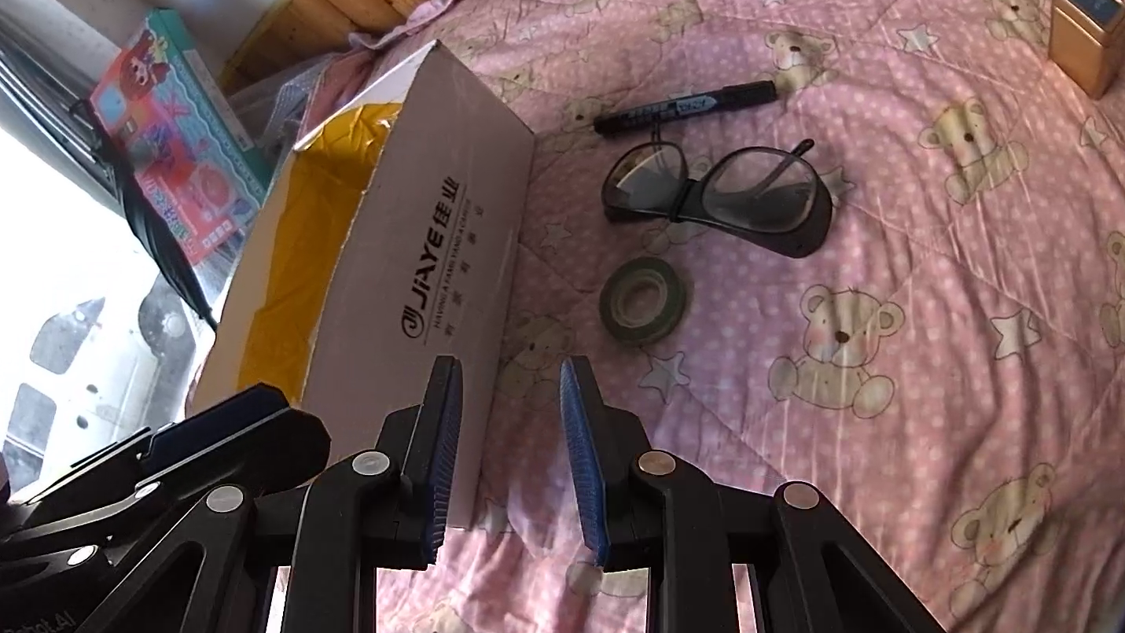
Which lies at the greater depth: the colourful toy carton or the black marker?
I'd go with the colourful toy carton.
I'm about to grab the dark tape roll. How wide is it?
1.9 inches, roughly.
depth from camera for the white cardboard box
Maybe 11.4 inches.
